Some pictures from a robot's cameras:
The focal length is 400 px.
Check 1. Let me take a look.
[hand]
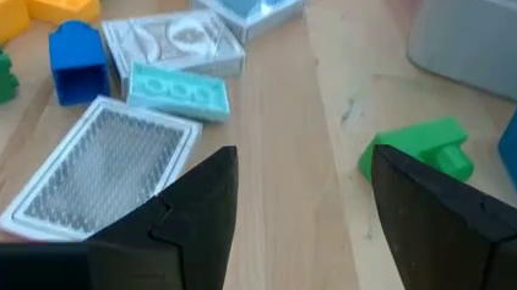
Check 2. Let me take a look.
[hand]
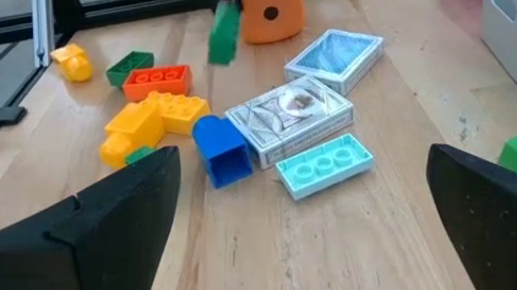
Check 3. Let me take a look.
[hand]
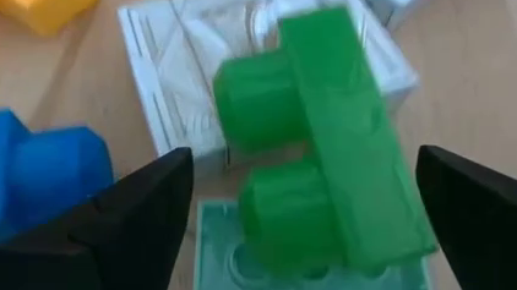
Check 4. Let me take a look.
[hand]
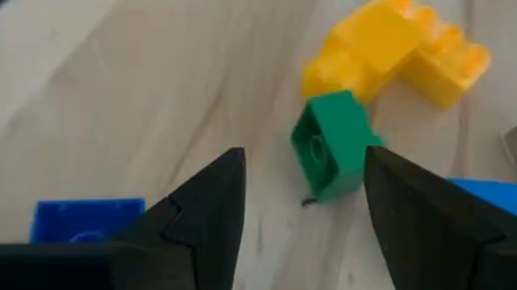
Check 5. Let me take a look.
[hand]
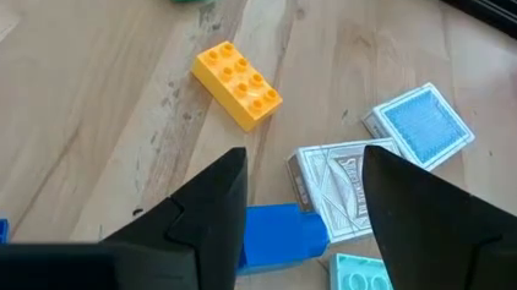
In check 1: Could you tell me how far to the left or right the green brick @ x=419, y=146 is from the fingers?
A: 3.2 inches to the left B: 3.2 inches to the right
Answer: B: 3.2 inches to the right
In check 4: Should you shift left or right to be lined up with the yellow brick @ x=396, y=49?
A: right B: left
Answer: A: right
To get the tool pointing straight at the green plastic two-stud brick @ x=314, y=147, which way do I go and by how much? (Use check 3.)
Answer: 0.0 inches to the right, 0.5 inches up
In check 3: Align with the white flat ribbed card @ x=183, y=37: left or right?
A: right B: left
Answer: B: left
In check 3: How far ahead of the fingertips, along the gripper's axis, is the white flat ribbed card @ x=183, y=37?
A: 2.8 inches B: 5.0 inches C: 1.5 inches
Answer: C: 1.5 inches
